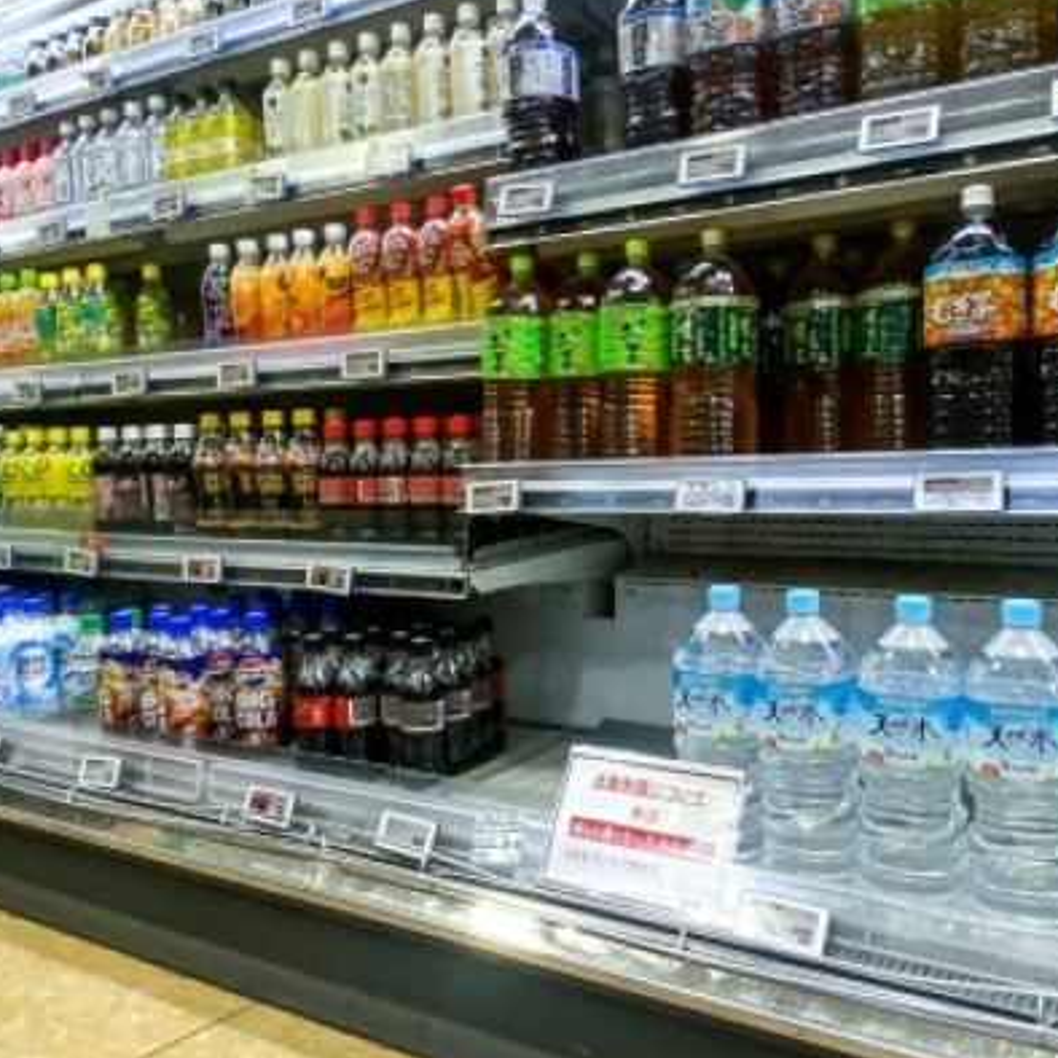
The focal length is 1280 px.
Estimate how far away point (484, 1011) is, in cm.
131.4
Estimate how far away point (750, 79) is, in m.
1.476
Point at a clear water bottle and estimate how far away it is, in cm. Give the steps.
Position in the image: (1024, 772)
Opposite edges: (1016, 597), (1032, 919)
Size in pixels = √((1032 - 1016)² + (919 - 597)²) = 322 px
Physical size ≈ 32.7 cm
Distance = focal length · physical size / size in pixels = 1280 · 32.7 / 322 = 130.0 cm
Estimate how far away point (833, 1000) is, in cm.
112.8
